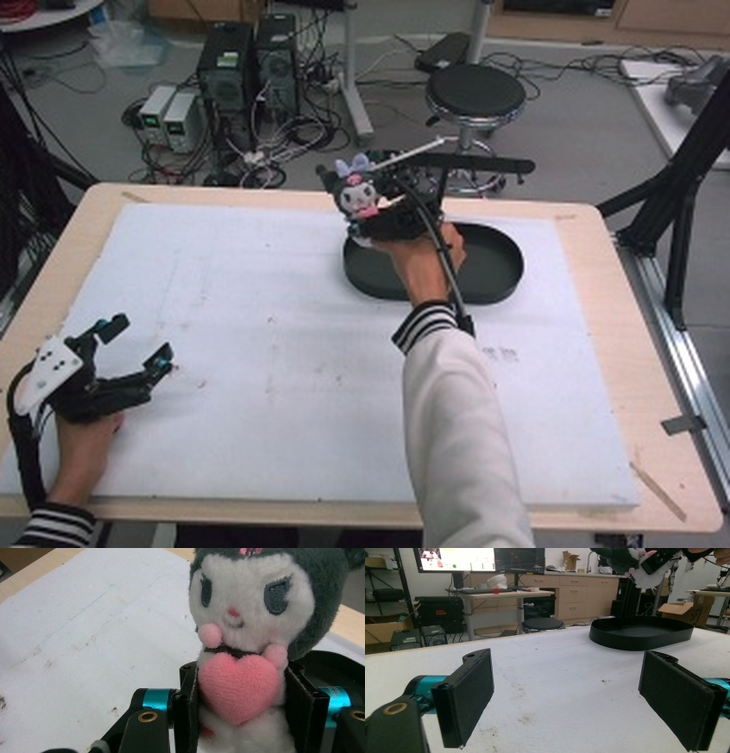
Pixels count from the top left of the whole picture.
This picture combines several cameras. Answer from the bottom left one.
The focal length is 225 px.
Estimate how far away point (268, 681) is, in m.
0.08
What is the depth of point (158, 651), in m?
0.30
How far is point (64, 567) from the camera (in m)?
0.40
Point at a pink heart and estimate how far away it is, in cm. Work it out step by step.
Pixel: (238, 688)
Opposite edges: (216, 653), (261, 712)
Apparent size = √((261 − 216)² + (712 − 653)²) = 74 px
Physical size ≈ 2.8 cm
Depth = focal length × physical size ÷ apparent size = 225 × 2.8 ÷ 74 = 8.5 cm
